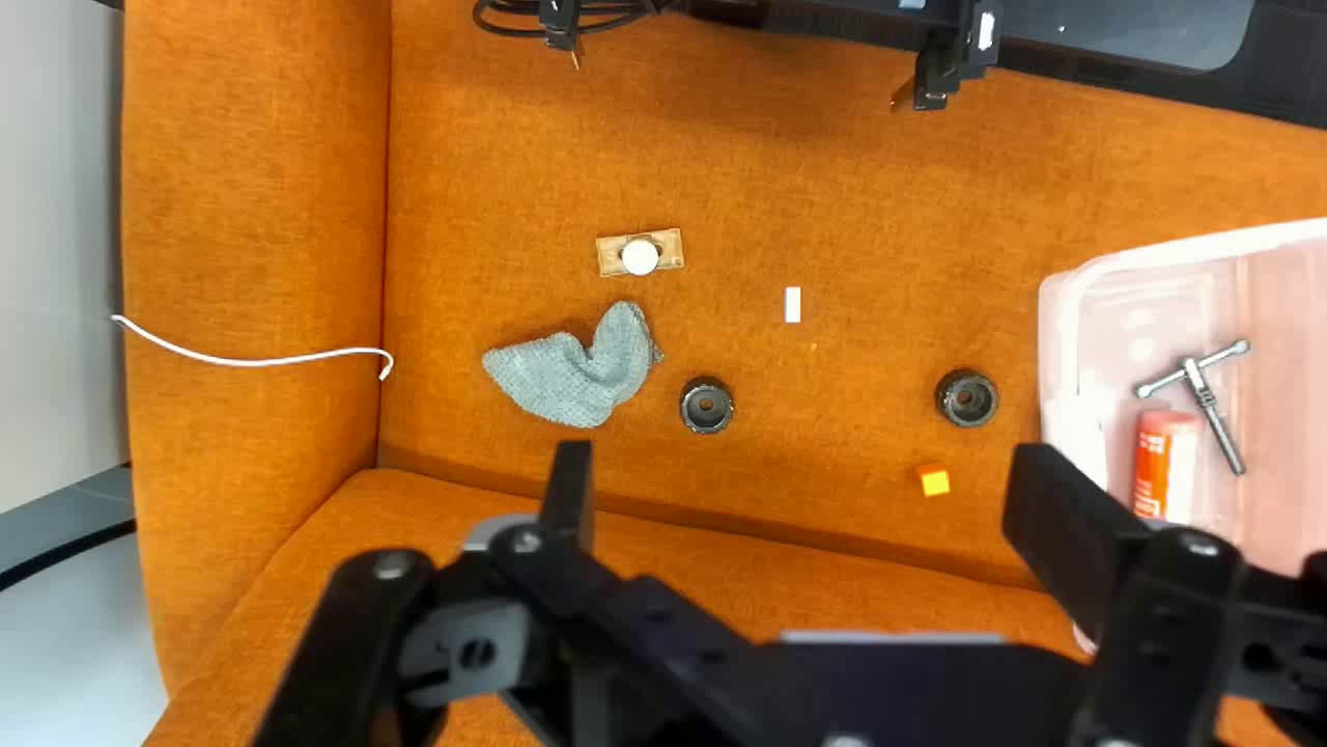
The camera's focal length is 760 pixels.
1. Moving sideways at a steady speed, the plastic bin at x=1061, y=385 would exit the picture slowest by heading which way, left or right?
Left
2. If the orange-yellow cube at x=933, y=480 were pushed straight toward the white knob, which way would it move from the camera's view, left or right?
Left
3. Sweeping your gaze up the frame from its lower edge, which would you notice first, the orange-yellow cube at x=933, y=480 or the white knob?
The orange-yellow cube
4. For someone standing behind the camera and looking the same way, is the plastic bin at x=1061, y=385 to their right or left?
Right
